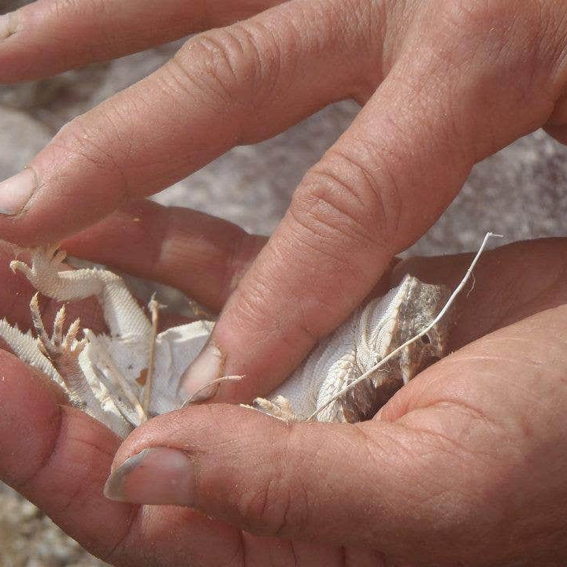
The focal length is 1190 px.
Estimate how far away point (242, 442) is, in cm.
19.6
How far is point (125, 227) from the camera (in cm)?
26.2
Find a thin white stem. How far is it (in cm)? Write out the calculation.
Location: (415, 336)
Edges: (306, 420), (502, 237)
Size in the image = √((502 - 306)² + (420 - 237)²) = 268 px
Actual size ≈ 5.0 cm
Depth = focal length × actual size / size in the image = 1190 × 5.0 / 268 = 22.2 cm
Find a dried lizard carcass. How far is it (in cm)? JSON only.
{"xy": [175, 346], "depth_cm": 25.0}
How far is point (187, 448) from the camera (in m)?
0.194
